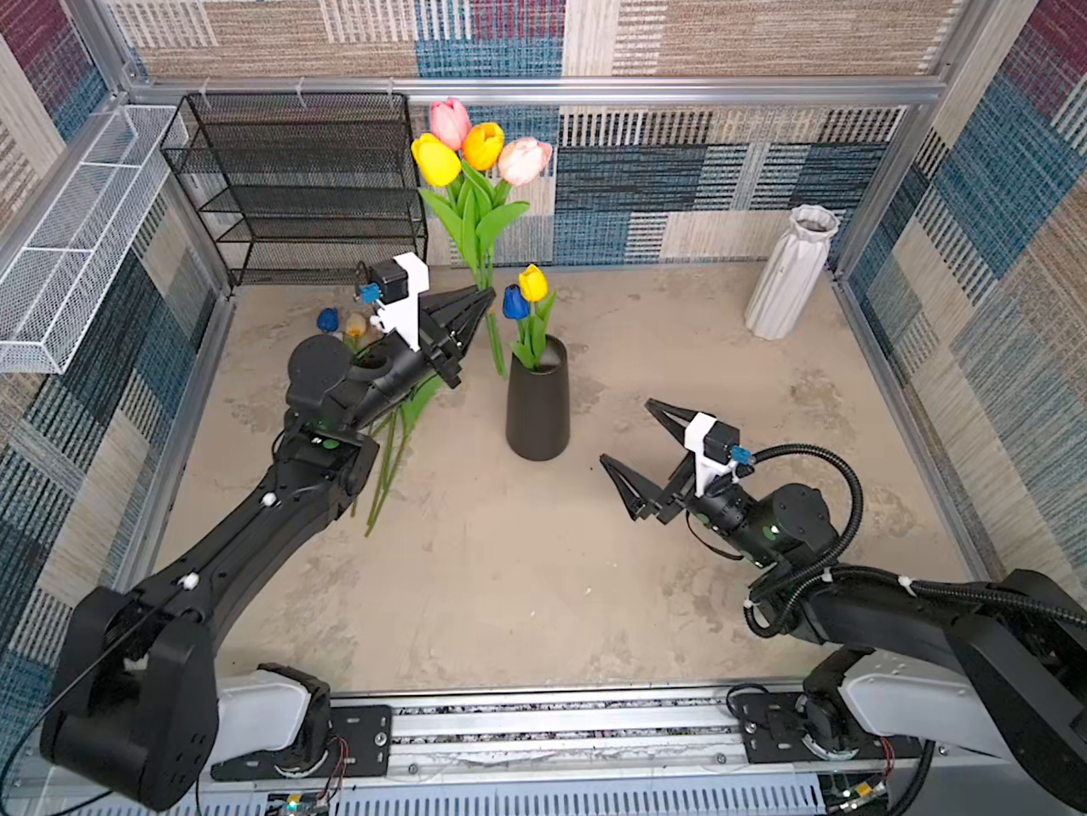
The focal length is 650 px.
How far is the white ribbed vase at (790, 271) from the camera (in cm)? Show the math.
Real span ≈ 23.6 cm
Endpoints: (764, 337), (816, 205)
Apparent span = √((816 − 764)² + (337 − 205)²) = 142 px
Distance from the camera = focal length × real span ÷ apparent span = 650 × 23.6 ÷ 142 = 108.0 cm
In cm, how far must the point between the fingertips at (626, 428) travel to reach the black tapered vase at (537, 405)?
18.2
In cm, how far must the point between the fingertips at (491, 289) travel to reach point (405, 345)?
11.2
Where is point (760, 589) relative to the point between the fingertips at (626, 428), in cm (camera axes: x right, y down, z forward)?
12.5, 15.6, -8.3
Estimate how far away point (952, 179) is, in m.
0.977
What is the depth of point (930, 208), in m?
1.034
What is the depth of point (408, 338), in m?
0.635
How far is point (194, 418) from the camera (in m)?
1.056
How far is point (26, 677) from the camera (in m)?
0.747
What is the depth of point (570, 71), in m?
0.976
